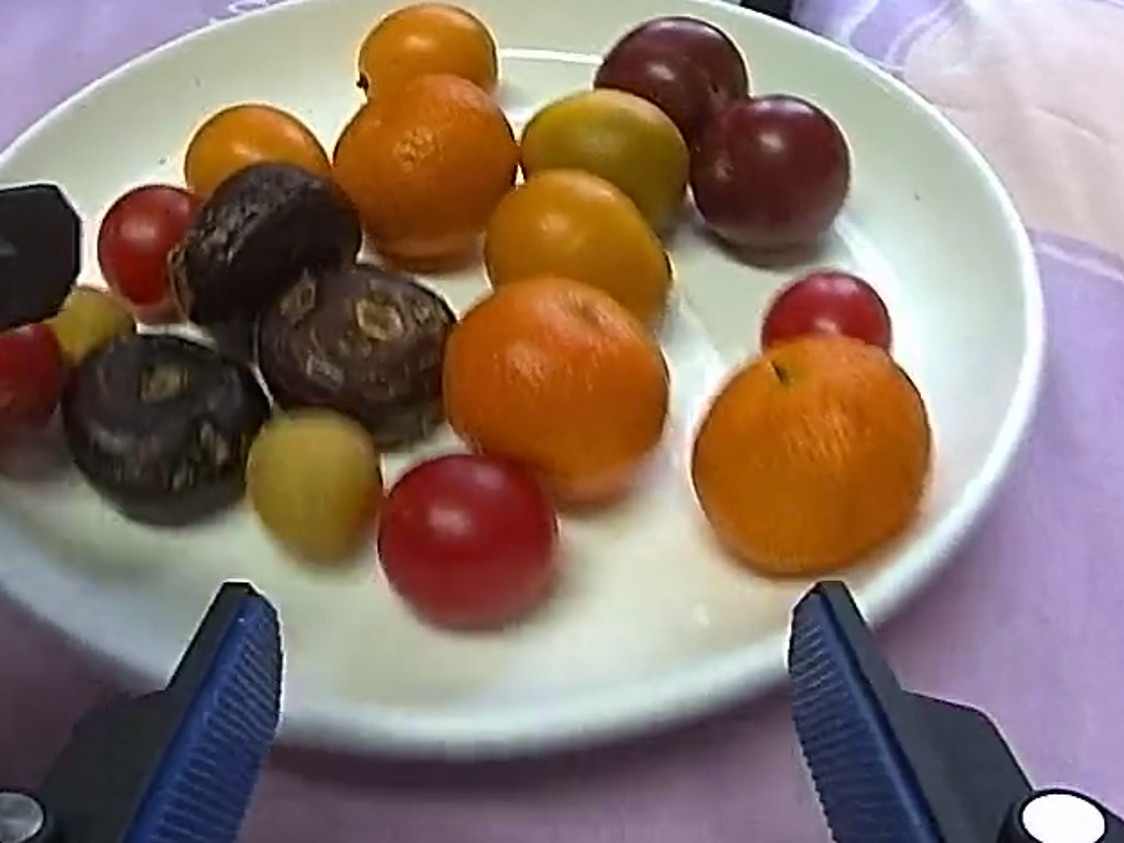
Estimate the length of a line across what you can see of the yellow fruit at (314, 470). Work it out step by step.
True span: about 2.8 cm
Opposite edges: (314, 412), (314, 565)
Span in pixels = 565 - 412 = 153 px
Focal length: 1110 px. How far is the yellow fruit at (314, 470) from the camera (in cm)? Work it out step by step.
Depth = focal length * true span / span in pixels = 1110 * 2.8 / 153 = 20.3 cm
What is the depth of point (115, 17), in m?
0.383
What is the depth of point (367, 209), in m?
0.259
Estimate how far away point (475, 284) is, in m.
0.267
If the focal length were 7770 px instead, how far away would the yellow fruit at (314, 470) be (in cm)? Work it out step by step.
Depth = focal length * true span / span in pixels = 7770 * 2.8 / 153 = 142.2 cm
